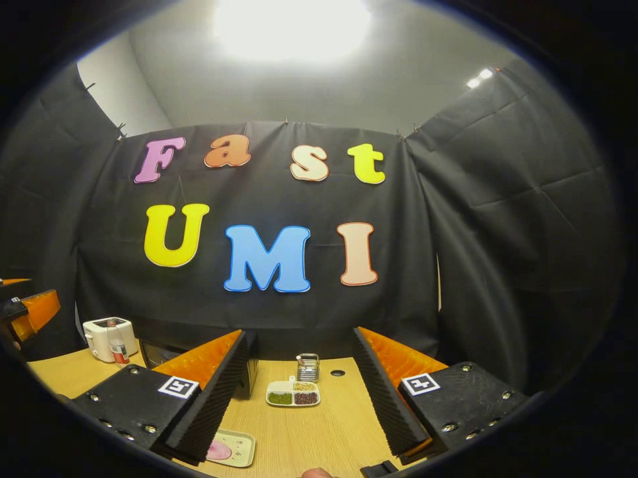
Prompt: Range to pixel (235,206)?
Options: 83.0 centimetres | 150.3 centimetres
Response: 83.0 centimetres

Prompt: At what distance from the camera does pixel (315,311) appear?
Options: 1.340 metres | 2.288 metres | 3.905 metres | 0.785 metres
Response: 0.785 metres

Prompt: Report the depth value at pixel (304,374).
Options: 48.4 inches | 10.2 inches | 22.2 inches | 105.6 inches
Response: 22.2 inches

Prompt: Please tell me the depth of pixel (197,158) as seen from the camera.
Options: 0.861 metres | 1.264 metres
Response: 0.861 metres

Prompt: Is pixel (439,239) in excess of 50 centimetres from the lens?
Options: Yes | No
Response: Yes

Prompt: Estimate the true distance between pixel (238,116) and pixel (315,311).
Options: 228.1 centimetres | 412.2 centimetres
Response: 228.1 centimetres

